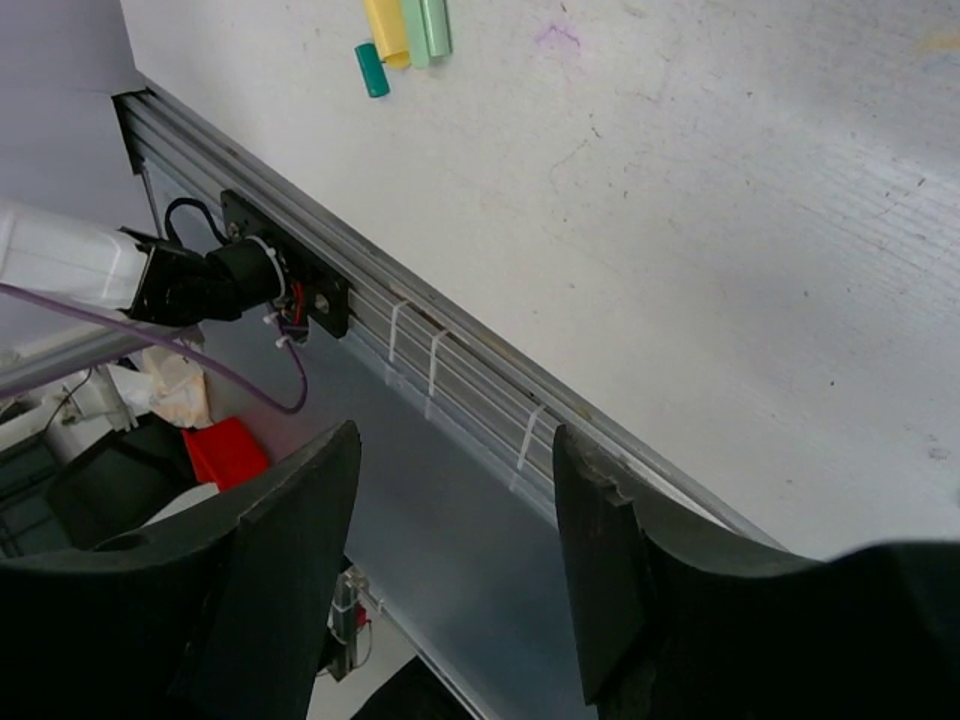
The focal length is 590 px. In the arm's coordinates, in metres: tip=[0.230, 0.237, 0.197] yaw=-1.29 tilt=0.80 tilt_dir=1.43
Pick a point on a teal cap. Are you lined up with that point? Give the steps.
Teal cap: at (375, 78)
Spot straight below the gripper: (750, 242)
Offset right in the picture ≈ -0.244 m
Offset up in the picture ≈ 0.044 m
Picture right, in the arm's axes = (cos(yaw), sin(yaw)) = (cos(-1.29), sin(-1.29)) = (0.277, -0.961)
Picture up, in the arm's axes = (-sin(yaw), cos(yaw)) = (0.961, 0.277)
Move = offset right × picture right + offset up × picture up = -0.244 × (0.277, -0.961) + 0.044 × (0.961, 0.277) = (-0.025, 0.247) m
Goal = tip + move = (0.230, 0.237) + (-0.025, 0.247) = (0.205, 0.484) m
Distance to move = √((-0.025)² + 0.247²) = 0.248 m
Lined up (within 0.02 m)? 0.248 ≥ 0.02, so no
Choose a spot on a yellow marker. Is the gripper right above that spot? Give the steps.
Yellow marker: at (395, 33)
Spot straight below the gripper: (750, 242)
Offset right in the picture ≈ -0.211 m
Offset up in the picture ≈ 0.071 m
Picture right, in the arm's axes = (cos(yaw), sin(yaw)) = (cos(-1.29), sin(-1.29)) = (0.277, -0.961)
Picture up, in the arm's axes = (-sin(yaw), cos(yaw)) = (0.961, 0.277)
Move = offset right × picture right + offset up × picture up = -0.211 × (0.277, -0.961) + 0.071 × (0.961, 0.277) = (0.010, 0.222) m
Goal = tip + move = (0.230, 0.237) + (0.010, 0.222) = (0.240, 0.459) m
Distance to move = √(0.010² + 0.222²) = 0.222 m
Lined up (within 0.02 m)? 0.222 ≥ 0.02, so no
